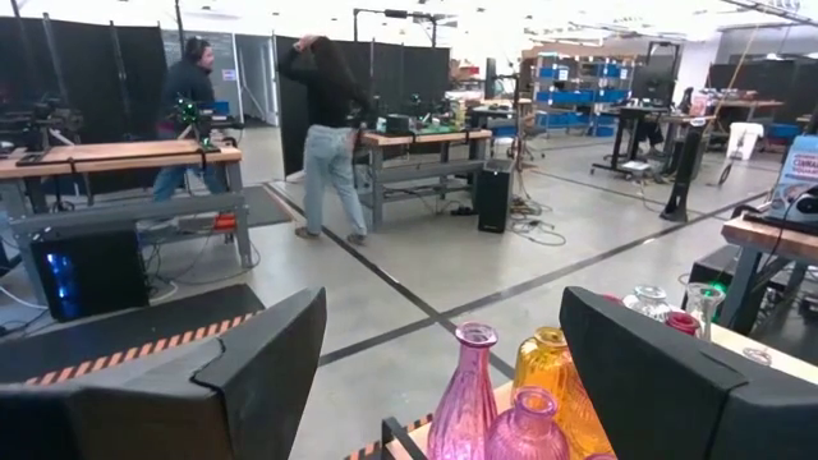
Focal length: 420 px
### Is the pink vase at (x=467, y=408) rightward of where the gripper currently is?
yes

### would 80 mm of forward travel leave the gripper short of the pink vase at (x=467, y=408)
yes

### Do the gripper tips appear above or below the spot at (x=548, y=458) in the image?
above

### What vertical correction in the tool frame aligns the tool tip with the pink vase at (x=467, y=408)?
198 mm down

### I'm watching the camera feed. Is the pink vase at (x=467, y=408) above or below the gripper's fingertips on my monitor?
below

